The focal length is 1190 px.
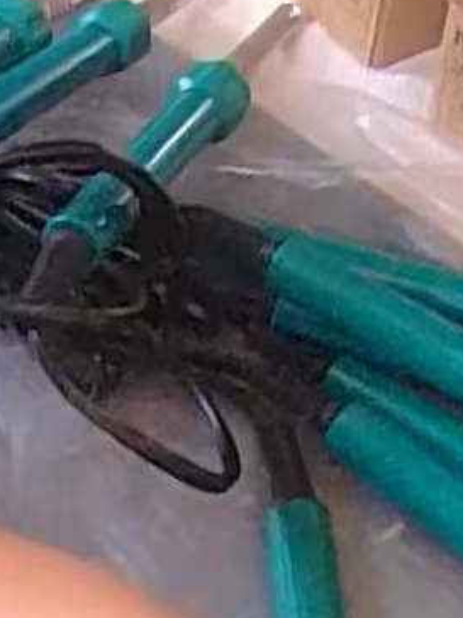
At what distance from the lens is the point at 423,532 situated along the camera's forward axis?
0.322 m

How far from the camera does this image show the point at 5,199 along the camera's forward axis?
34.2cm

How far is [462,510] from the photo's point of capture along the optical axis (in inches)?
12.58

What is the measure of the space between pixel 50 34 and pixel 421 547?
0.206 metres

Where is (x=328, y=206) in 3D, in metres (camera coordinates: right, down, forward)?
(0.031, -0.033, 0.378)

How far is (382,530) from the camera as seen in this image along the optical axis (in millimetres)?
325

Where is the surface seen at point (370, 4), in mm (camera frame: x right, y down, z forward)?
(53, -116, 446)

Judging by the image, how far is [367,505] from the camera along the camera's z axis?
0.327m

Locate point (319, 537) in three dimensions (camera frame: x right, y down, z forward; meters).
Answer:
(0.023, 0.059, 0.319)

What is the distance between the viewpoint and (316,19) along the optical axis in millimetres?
486

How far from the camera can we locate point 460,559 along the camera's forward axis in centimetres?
31.6

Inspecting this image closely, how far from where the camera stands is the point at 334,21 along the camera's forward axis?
1.567 ft

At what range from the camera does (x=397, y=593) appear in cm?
31.7
